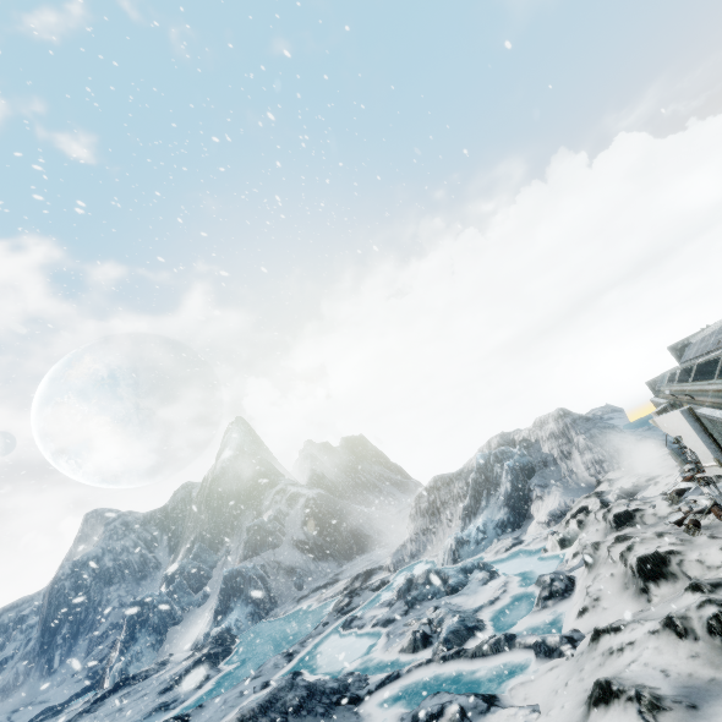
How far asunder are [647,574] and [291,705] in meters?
10.8

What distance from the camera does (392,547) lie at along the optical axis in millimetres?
44542

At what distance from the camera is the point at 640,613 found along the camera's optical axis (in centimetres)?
892

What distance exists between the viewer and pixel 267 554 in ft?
165

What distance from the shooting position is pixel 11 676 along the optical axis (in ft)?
230

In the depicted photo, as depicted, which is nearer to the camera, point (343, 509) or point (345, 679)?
point (345, 679)

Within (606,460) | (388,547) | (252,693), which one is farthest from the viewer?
(388,547)

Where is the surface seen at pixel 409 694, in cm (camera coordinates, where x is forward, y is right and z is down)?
(1167, 147, 1026)

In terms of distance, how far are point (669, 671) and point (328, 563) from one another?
47577 mm

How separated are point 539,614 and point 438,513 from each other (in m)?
21.8

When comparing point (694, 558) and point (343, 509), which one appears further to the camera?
point (343, 509)

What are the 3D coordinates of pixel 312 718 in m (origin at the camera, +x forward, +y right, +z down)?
(11.25, -1.43, 10.63)

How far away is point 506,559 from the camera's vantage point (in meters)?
20.2

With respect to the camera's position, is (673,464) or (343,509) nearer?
(673,464)

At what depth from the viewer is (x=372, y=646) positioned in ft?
55.5

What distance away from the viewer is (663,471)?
1787cm

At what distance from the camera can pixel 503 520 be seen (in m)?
25.1

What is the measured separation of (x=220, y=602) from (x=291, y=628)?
16683 mm

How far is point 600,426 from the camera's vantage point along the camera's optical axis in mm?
26493

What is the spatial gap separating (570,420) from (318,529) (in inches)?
1479

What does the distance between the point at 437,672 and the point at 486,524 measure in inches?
600

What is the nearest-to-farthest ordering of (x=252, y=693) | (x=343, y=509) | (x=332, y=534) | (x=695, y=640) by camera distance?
(x=695, y=640) → (x=252, y=693) → (x=332, y=534) → (x=343, y=509)

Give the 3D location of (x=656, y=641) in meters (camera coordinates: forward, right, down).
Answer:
(6.58, 5.08, 4.87)
